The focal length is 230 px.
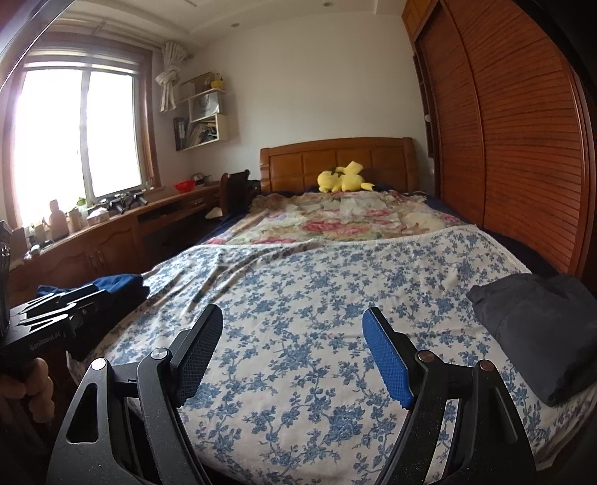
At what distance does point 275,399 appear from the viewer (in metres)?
0.30

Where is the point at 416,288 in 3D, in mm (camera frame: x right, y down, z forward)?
(336, 109, 540)

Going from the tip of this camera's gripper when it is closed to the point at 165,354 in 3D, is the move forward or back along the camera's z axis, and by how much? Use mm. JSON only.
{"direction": "back", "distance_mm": 55}

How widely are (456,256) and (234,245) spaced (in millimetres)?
944

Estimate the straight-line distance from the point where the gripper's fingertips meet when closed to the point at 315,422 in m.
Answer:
0.24

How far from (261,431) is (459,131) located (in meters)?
1.61

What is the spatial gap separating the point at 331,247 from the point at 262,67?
2068mm

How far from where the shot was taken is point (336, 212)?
4.928ft

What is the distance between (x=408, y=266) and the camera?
0.66 meters

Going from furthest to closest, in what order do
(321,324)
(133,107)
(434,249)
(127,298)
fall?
(133,107), (434,249), (127,298), (321,324)

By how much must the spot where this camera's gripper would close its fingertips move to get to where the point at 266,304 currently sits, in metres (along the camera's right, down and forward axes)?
(-0.065, 0.112, 0.461)

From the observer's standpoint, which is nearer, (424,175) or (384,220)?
(384,220)

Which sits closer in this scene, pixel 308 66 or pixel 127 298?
pixel 127 298

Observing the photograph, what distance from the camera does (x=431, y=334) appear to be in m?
0.38

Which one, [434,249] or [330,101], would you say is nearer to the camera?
[434,249]

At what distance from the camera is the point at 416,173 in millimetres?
1757

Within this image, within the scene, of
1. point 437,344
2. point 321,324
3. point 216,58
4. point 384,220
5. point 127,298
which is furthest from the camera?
point 216,58

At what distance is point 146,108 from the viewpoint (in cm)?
155.1

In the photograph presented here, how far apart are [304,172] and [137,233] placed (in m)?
1.47

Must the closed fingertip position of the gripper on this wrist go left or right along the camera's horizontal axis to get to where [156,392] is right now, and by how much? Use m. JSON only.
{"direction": "left", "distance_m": 0.046}

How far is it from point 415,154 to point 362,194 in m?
0.77

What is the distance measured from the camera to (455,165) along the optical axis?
1.15 metres

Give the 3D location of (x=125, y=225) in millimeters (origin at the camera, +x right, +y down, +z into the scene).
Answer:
(-1016, -137, 1144)

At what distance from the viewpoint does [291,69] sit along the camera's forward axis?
174.3 cm

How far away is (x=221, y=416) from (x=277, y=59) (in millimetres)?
2580

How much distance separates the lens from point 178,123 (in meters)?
1.95

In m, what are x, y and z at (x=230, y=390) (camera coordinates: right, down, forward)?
(-0.100, 0.236, 0.317)
